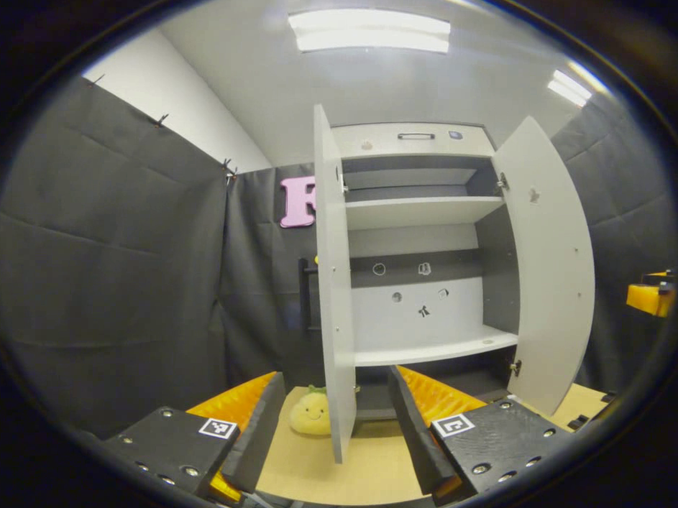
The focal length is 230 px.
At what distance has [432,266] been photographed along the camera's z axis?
25.0 cm

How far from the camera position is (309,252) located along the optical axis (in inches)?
10.54

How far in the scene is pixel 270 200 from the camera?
286 mm

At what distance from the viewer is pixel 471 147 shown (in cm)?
20.2

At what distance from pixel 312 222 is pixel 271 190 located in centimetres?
8.3

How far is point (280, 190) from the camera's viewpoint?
0.286 meters

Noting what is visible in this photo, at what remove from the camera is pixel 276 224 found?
0.917 ft

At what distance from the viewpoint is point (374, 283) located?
24.7 centimetres

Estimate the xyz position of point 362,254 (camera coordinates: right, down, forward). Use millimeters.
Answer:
(26, 0, 252)

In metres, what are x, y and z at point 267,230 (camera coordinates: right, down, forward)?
(-0.092, -0.035, 0.282)

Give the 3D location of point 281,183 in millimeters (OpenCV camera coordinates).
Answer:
(-76, -106, 285)

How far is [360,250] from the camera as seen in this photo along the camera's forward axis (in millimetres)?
253

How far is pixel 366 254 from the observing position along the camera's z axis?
252 millimetres
